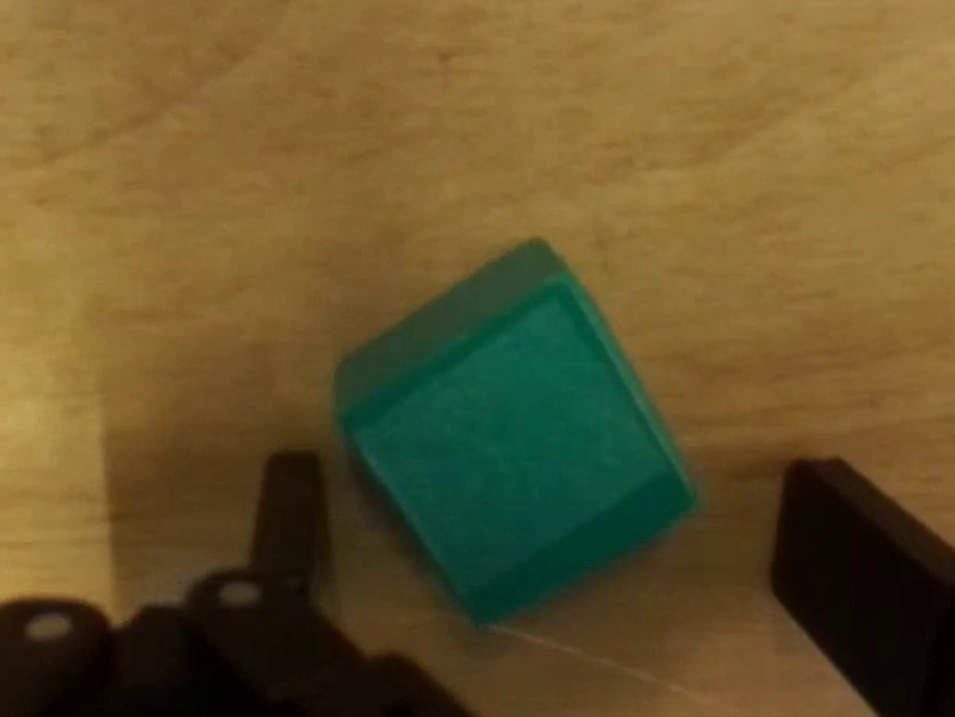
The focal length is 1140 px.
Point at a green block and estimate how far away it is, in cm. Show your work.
Pixel: (517, 438)
Edge pixels: (424, 306), (595, 571)
Size in the image = sqrt((595 - 424)^2 + (571 - 306)^2) = 315 px
True size ≈ 4.1 cm
Distance = focal length * true size / size in the image = 1140 * 4.1 / 315 = 14.8 cm
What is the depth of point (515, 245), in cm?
15.5
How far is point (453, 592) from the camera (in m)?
0.145
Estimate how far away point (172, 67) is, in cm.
14.9
